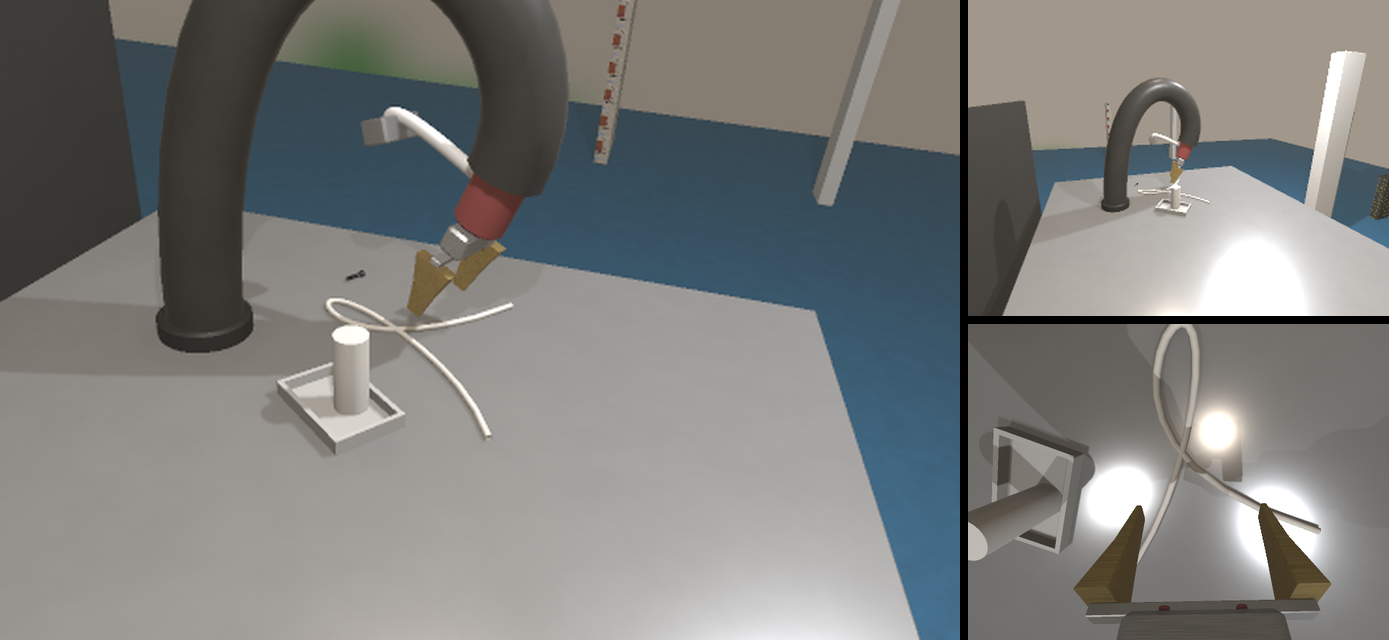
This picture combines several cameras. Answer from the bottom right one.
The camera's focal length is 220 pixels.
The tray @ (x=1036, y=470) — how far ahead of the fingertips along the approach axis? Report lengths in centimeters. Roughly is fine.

6

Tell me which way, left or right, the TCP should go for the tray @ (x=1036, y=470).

left

